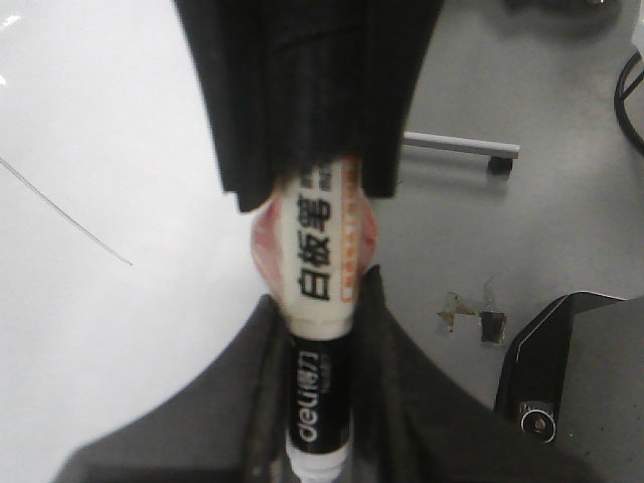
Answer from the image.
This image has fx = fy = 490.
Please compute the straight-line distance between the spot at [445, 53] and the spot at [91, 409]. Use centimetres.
~138.4 centimetres.
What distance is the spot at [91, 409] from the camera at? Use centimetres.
~33.5 centimetres.
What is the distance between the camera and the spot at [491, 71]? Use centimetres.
~138.5 centimetres.
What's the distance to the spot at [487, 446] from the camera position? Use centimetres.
~6.1 centimetres.
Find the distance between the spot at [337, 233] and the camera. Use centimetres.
~9.2 centimetres.
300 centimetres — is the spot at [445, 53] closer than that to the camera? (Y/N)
Y.
